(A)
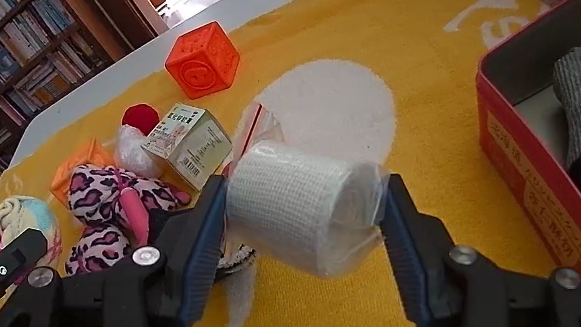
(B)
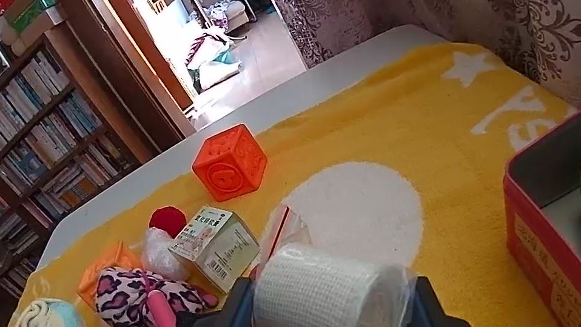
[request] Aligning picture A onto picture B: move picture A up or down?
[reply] down
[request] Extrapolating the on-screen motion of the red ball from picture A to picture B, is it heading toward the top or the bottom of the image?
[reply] the bottom
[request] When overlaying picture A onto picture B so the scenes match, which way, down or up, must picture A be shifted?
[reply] down
